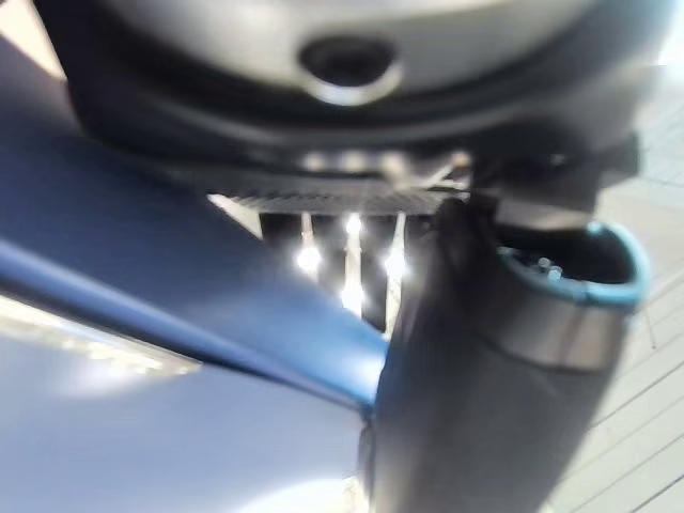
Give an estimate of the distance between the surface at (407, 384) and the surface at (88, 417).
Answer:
About 63 millimeters.
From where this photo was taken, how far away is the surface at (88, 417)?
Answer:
About 61 millimeters.
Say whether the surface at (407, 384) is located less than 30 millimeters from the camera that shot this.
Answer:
No.
